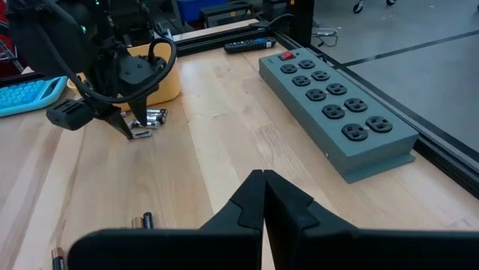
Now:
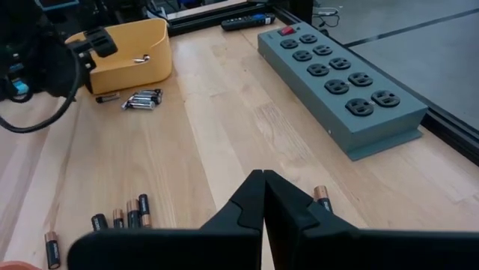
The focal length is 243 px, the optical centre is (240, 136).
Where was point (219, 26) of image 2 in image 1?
[222, 48]
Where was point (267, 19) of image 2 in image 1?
[268, 43]
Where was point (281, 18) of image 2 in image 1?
[282, 42]
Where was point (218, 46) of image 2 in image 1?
[221, 67]
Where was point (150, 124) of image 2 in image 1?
[155, 143]
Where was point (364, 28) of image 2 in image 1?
[361, 49]
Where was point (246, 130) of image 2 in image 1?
[247, 151]
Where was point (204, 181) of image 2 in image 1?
[206, 201]
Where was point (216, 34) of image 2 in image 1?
[219, 56]
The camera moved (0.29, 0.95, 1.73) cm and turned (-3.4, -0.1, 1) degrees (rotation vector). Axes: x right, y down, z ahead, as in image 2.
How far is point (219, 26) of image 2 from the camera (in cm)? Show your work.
Same point in image 1: (222, 48)
Lens distortion: small
With the camera's turn undone = (222, 48) rotated by (3.4, 0.1, -1) degrees = (220, 32)
Shift in y = 32 − 26 = 6 px, too small to triangulate
Depth by eye ≈ 64.3 cm
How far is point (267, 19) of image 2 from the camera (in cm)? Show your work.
Same point in image 1: (268, 43)
Lens distortion: small
With the camera's turn undone = (268, 43) rotated by (3.4, 0.1, -1) degrees = (267, 26)
Shift in y = 26 − 19 = 7 px, too small to triangulate
Depth by eye ≈ 59.8 cm
